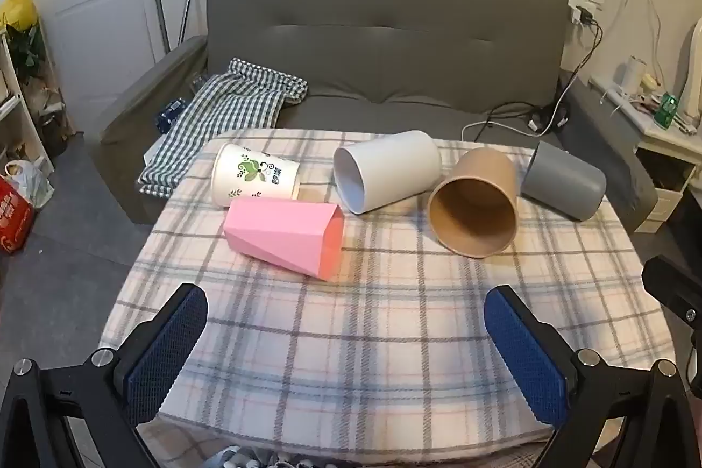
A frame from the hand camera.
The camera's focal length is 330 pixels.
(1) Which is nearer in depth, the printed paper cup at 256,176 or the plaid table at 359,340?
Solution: the plaid table
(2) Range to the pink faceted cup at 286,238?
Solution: 0.256m
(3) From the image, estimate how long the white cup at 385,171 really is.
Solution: 0.117m
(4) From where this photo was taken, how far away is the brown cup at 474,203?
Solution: 0.355m
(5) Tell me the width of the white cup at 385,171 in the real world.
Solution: 0.067m
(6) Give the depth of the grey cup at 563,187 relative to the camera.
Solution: 0.324m
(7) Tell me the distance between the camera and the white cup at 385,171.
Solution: 0.314m
